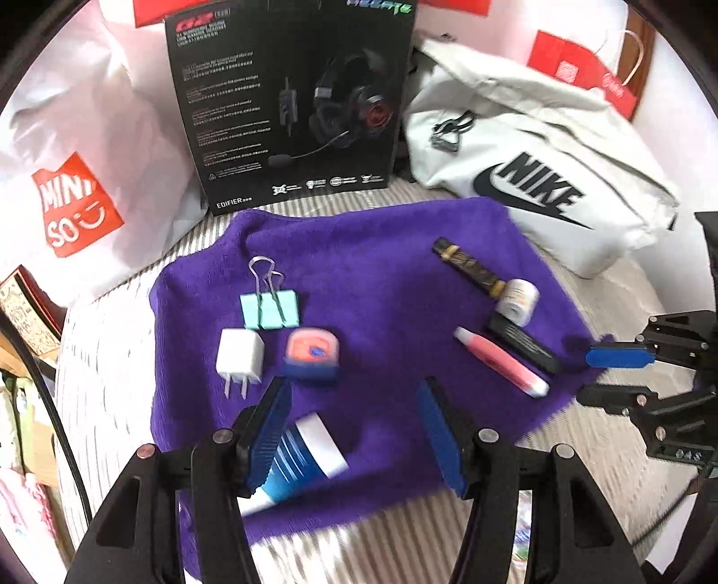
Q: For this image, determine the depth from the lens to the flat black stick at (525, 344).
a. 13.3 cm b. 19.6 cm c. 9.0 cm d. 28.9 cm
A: b
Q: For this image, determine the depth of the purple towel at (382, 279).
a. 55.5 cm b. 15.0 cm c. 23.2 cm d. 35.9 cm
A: c
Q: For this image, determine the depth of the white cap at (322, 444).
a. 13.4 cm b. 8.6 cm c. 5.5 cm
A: a
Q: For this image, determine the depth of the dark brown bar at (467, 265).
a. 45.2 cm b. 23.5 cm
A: b
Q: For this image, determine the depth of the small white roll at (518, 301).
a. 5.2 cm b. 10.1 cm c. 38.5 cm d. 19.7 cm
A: d
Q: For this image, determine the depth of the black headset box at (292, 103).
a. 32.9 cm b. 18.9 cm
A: b
